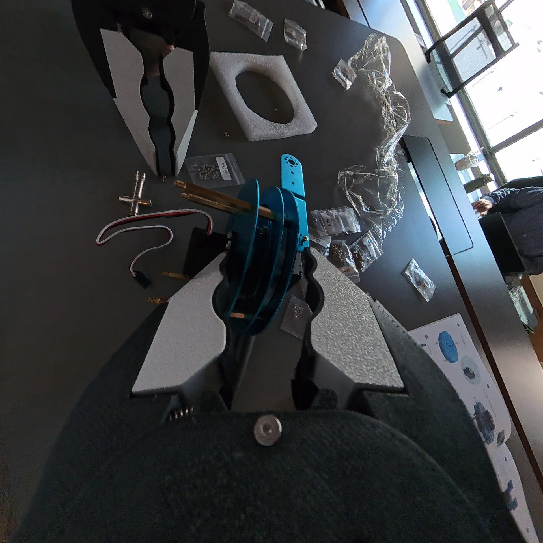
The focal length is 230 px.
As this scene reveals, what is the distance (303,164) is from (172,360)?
1.042ft

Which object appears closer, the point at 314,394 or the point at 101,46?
the point at 101,46

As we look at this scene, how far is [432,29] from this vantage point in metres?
2.75

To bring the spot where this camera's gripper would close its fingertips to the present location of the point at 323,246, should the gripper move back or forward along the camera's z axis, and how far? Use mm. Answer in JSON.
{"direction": "forward", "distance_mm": 142}

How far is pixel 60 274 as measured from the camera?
0.597ft

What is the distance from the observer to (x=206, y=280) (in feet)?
0.34

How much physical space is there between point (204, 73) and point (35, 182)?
171mm

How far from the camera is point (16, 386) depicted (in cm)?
15.8

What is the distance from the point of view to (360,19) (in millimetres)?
1380

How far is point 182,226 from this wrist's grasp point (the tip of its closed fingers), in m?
0.12

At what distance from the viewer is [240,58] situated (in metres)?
0.30

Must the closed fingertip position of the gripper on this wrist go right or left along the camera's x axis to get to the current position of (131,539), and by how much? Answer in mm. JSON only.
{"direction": "left", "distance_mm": 21}

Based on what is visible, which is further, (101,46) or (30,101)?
(30,101)

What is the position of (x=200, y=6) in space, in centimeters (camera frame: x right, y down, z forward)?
(-5.7, -21.3, 18.3)

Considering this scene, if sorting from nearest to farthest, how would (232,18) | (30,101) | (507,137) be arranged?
(30,101)
(232,18)
(507,137)

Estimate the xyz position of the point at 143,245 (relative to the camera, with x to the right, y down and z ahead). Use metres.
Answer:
(-0.119, -0.025, 0.213)

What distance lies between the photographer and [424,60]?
1.67m

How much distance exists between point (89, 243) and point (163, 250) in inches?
2.28

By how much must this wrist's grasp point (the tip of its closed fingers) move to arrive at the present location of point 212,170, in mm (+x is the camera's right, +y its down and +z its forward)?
(-66, -102, 106)

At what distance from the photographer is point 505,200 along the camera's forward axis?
5.092ft

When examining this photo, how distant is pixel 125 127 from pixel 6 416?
25.7cm

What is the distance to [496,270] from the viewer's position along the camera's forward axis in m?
0.48

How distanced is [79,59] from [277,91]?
232 millimetres

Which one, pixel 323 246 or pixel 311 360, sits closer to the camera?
pixel 311 360

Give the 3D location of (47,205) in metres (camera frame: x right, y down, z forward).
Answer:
(-0.186, -0.055, 0.189)

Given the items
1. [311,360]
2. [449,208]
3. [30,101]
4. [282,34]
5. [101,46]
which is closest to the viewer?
[311,360]

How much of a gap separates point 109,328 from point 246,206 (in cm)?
15.4
